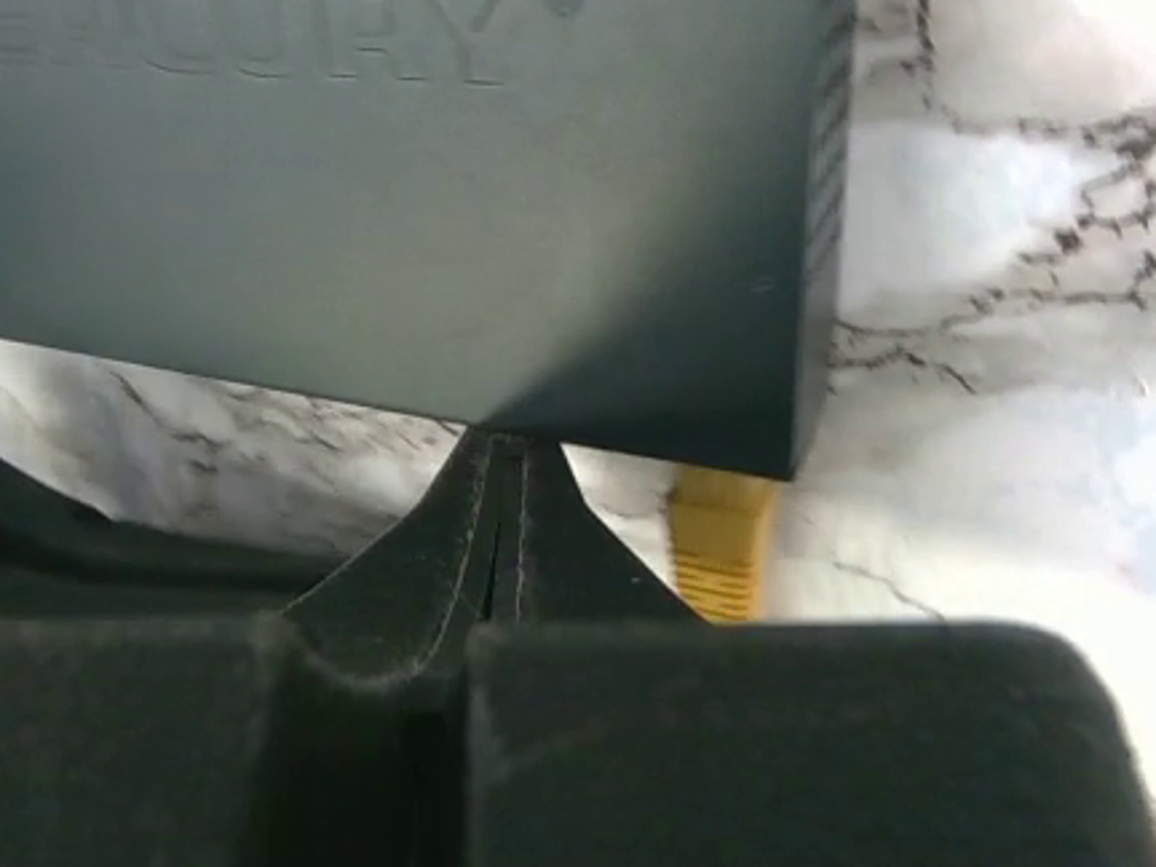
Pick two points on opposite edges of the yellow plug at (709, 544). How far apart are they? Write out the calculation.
Real span ≈ 1.4 cm
Endpoints: (670, 541), (771, 551)
Span in the image = √((771 − 670)² + (551 − 541)²) = 101 px
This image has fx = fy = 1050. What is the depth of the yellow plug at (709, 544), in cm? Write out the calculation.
Depth = focal length × real span / span in the image = 1050 × 1.4 / 101 = 14.6 cm
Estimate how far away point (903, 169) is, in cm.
12.5
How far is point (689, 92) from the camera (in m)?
0.105
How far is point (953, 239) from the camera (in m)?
0.125
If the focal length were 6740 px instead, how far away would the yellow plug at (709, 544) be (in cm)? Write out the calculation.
Depth = focal length × real span / span in the image = 6740 × 1.4 / 101 = 93.4 cm
